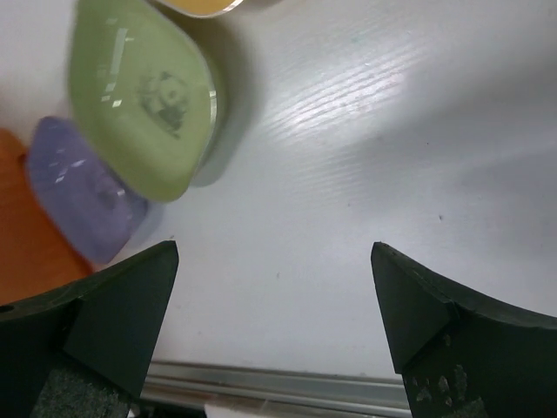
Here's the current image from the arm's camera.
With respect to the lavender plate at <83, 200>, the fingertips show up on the right side of the frame.
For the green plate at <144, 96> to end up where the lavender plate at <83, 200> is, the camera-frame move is 11.6 centimeters to the left, 8.9 centimeters down and 10.5 centimeters forward.
